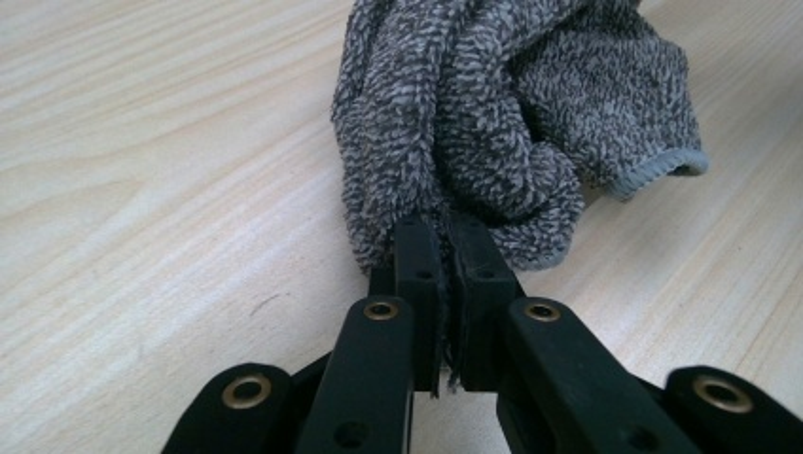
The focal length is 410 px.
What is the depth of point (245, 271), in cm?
12.0
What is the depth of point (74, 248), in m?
0.118
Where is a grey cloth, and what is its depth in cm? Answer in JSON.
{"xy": [508, 99], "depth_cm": 9.3}
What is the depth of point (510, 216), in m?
0.099
